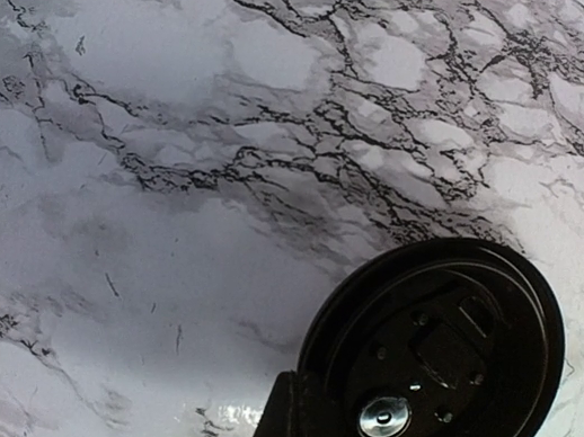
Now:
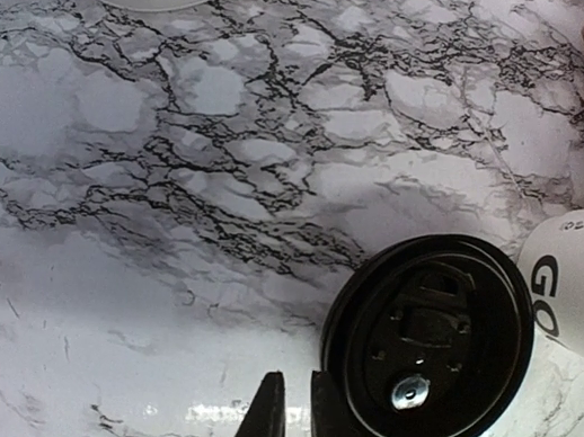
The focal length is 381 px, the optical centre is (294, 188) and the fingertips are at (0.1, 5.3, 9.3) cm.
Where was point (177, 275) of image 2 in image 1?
[338, 261]
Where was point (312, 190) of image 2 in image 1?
[486, 183]
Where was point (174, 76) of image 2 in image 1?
[351, 38]
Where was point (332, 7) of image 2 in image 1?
[501, 0]
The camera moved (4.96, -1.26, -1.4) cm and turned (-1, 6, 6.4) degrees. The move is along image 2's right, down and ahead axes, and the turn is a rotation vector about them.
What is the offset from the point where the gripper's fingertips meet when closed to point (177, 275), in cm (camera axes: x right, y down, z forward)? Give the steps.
Match in image 1: (338, 261)
Lens distortion: small
Without the rotation = (338, 261) rotated by (1, -6, -6.4) degrees = (305, 251)
Disparity in x = 305 − 177 = 128 px
Pixels from centre = 305 − 294 = 11 px
Depth = (focal length × move right − pixels from centre × move ahead) ÷ disparity = (381 × 4.96 − 11 × (-1.4)) ÷ 128 = (1889.76 − (-15.4)) ÷ 128 = 1905.16 ÷ 128 = 14.9 cm
Right of the camera ≈ -4.8 cm
Down from the camera ≈ 3.6 cm
Offset = (right, down, depth) − fingertips = (-4.8, 3.6, 14.9) − (0.1, 5.3, 9.3) = (-4.9, -1.7, 5.6) cm
Between the fingers? no
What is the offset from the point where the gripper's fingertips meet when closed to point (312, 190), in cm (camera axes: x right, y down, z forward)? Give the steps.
Match in image 1: (486, 183)
Lens distortion: too large to triangulate
Depth ≈ 15.0 cm
Right of the camera = (x − centre x) × depth ÷ focal length = (312 − 294) × 15.0 ÷ 381 = 0.7 cm
Down from the camera = (y − centre y) × depth ÷ focal length = (190 − 188) × 15.0 ÷ 381 = 0.1 cm
Offset = (right, down, depth) − fingertips = (0.7, 0.1, 15.0) − (0.1, 5.3, 9.3) = (0.6, -5.2, 5.7) cm
Between the fingers? no
